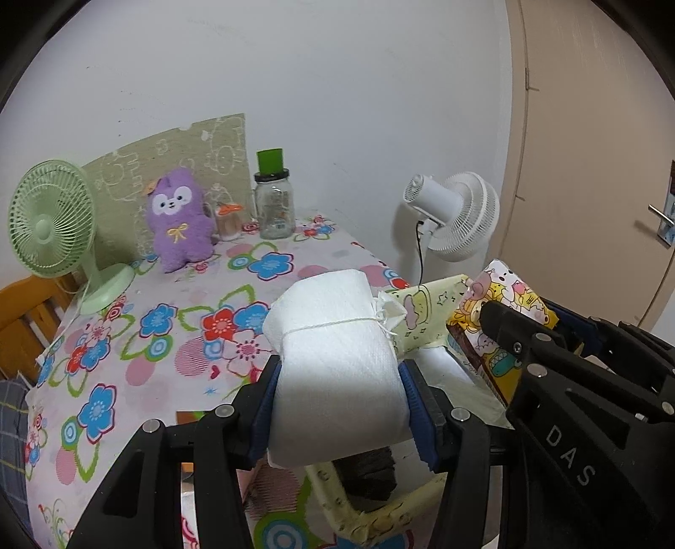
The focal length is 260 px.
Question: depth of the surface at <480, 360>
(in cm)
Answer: 11.8cm or so.

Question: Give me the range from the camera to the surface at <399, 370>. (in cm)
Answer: Somewhere near 10.8cm.

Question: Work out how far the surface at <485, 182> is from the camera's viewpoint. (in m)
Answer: About 0.603m from the camera.

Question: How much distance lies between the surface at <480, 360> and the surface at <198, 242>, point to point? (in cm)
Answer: The distance is about 50.4cm.

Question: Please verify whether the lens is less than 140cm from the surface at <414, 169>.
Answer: Yes

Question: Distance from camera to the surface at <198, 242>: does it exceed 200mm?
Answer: Yes

